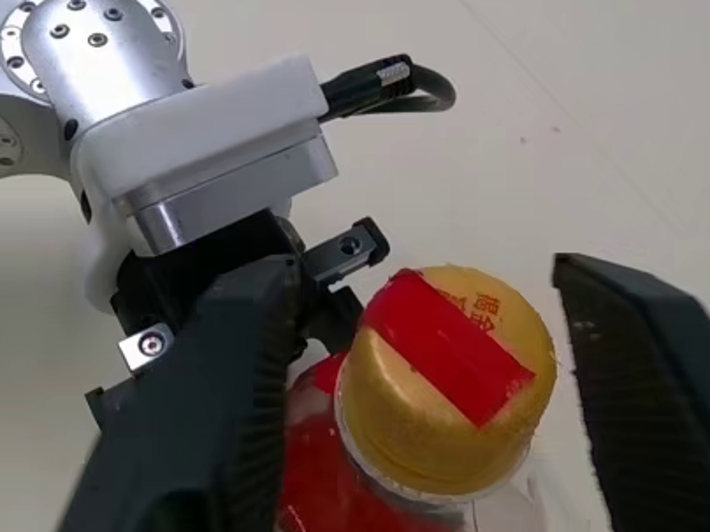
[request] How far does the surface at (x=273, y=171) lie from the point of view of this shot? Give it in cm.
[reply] 16.0cm.
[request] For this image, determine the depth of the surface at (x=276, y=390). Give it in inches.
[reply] 3.1in.
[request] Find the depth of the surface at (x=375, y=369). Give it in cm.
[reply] 10.3cm.
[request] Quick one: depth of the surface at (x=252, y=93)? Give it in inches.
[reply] 6.1in.
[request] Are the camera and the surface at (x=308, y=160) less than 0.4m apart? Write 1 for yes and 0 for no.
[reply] 1
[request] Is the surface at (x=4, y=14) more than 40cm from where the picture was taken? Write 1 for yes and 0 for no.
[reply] 0
